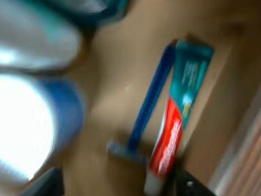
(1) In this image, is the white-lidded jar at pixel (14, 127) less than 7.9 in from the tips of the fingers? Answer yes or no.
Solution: Yes.
